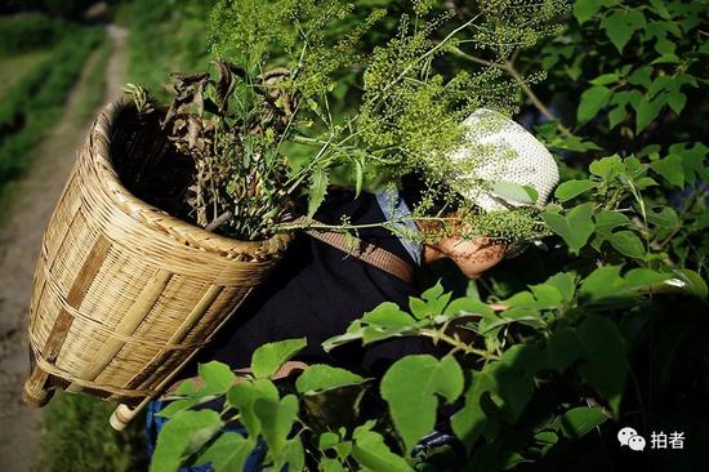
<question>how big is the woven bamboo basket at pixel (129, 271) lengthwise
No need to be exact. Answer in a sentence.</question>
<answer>The span of the woven bamboo basket at pixel (129, 271) along its longest direction is 49 cm.</answer>
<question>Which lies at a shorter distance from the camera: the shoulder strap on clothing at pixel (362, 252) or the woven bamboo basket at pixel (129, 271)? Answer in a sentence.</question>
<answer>Of the shoulder strap on clothing at pixel (362, 252) and the woven bamboo basket at pixel (129, 271), the camera is closer to the woven bamboo basket.</answer>
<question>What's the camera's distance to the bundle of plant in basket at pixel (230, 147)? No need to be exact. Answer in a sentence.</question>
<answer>The estimated depth of the bundle of plant in basket at pixel (230, 147) from the camera is 145 cm.</answer>
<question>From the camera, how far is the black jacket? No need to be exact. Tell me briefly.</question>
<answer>The black jacket is at a depth of 166 cm.</answer>
